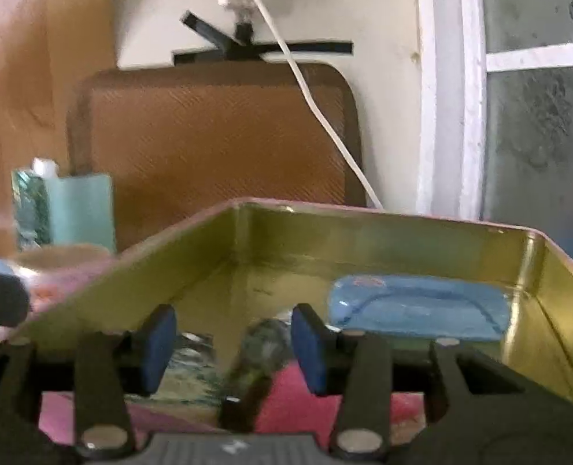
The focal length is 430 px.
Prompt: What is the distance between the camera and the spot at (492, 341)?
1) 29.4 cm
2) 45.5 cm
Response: 1) 29.4 cm

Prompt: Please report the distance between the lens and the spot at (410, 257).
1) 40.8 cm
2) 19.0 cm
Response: 1) 40.8 cm

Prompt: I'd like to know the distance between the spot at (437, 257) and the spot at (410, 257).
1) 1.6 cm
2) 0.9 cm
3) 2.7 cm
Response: 3) 2.7 cm

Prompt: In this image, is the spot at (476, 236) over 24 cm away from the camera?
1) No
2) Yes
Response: 2) Yes

